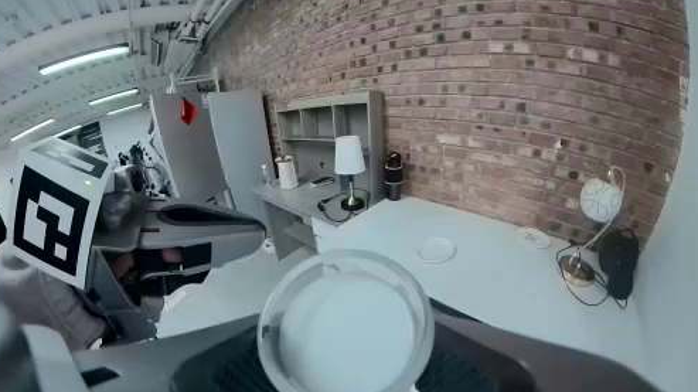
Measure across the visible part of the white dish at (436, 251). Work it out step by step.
Physical size ≈ 14.5 cm
Opposite edges: (416, 250), (455, 250)
Apparent size = 455 − 416 = 39 px
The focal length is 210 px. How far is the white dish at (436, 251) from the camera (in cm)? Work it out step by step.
Distance from the camera = focal length × physical size / apparent size = 210 × 14.5 / 39 = 78.1 cm
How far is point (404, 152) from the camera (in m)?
1.121
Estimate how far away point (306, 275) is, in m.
0.083
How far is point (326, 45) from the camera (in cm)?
114.8
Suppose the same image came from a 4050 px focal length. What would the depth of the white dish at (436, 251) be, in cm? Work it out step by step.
Distance from the camera = focal length × physical size / apparent size = 4050 × 14.5 / 39 = 1505.8 cm
